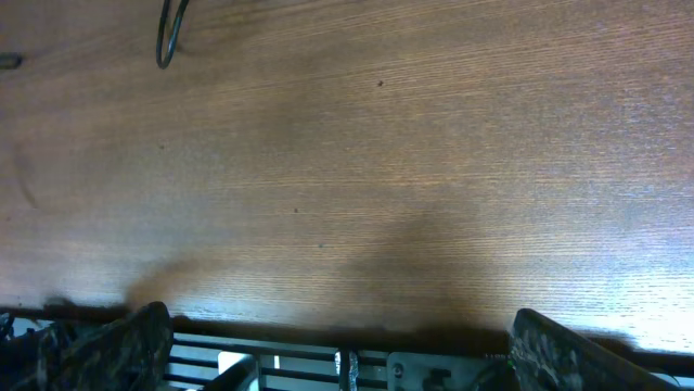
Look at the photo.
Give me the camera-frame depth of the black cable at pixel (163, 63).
40.4 centimeters
